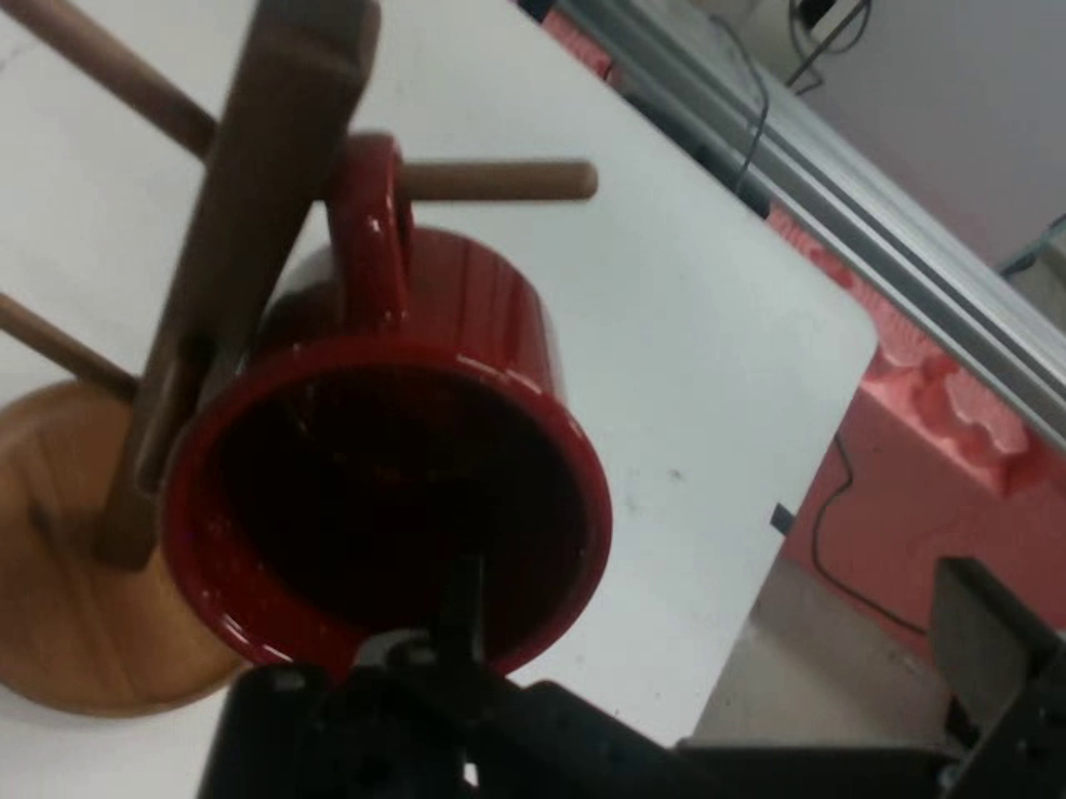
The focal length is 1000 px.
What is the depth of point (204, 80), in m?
0.57
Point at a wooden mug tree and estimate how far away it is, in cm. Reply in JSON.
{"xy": [102, 640], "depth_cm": 40.4}
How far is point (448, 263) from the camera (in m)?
0.25
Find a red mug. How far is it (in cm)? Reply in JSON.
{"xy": [393, 436], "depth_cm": 31.5}
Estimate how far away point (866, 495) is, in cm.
119.4
